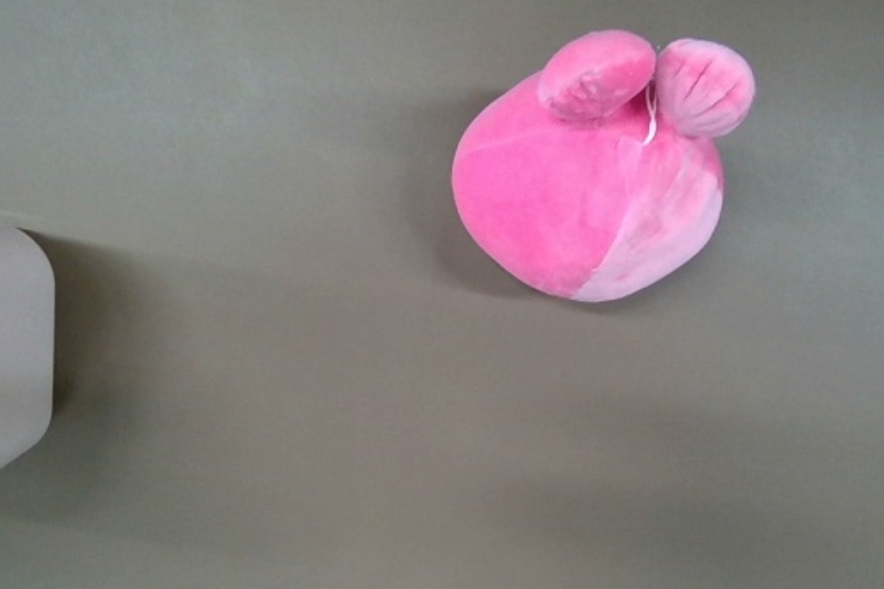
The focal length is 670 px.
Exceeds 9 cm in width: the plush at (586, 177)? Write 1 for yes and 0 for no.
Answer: 1
